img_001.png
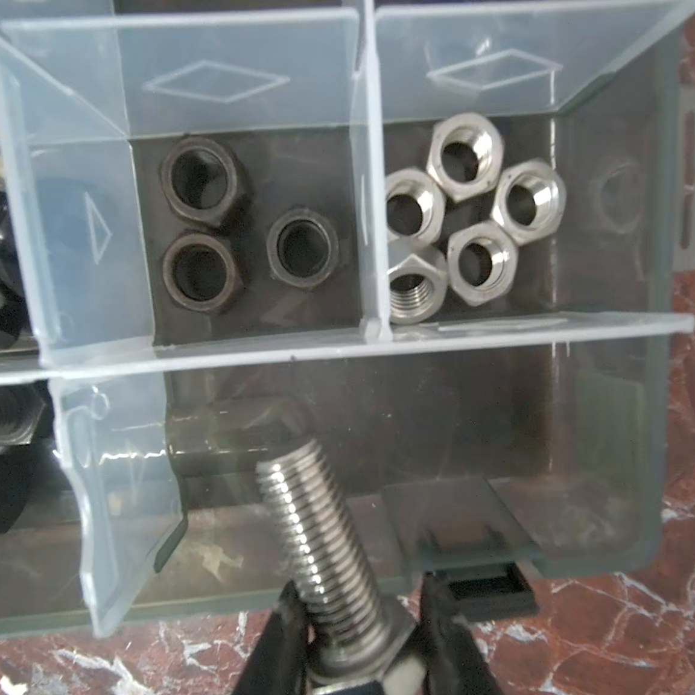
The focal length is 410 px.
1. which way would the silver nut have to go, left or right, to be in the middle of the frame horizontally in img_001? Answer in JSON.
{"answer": "left"}
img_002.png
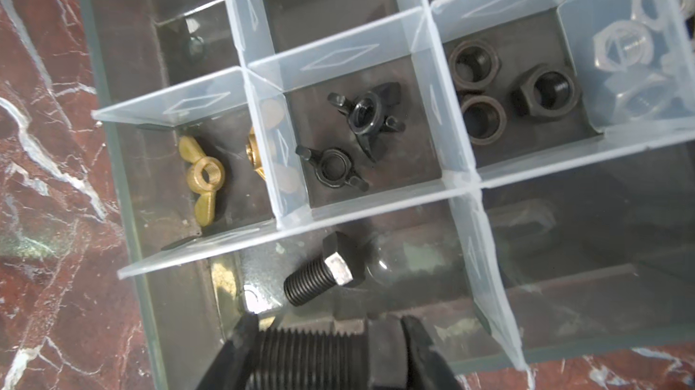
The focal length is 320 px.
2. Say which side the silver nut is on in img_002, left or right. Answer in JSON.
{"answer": "right"}
